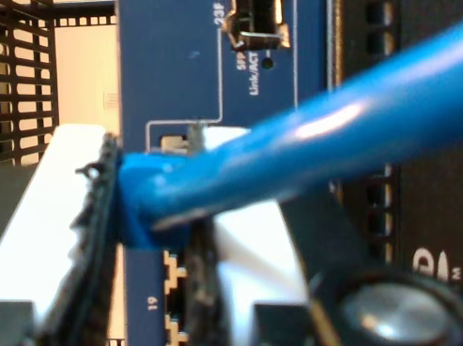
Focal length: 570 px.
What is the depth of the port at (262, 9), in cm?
11.2
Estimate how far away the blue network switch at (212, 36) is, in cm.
11.6
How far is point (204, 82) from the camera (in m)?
0.120
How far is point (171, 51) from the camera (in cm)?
12.0
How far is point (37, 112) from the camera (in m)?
0.488
